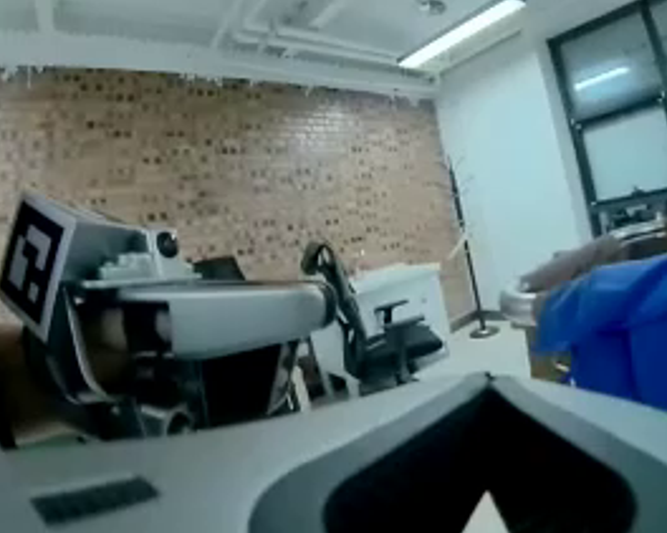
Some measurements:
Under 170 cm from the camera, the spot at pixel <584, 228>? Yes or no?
no

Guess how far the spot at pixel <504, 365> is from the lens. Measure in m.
Around 2.636 m.

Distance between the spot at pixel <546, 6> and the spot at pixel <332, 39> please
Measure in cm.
I'd say 183.3 cm.

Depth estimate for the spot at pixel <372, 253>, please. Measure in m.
Approximately 3.411 m.

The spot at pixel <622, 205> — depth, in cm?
I'd say 246.3 cm.

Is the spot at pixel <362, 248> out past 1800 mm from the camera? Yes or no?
yes

